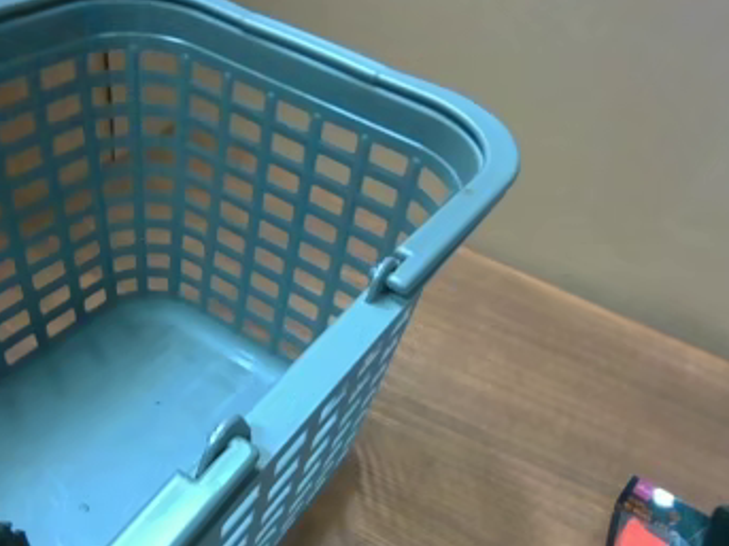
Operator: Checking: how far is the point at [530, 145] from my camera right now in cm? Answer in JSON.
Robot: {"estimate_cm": 69.2}
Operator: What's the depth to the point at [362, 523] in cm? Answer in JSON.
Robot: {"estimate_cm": 48.6}
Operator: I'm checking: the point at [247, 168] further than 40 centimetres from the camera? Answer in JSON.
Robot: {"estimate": true}
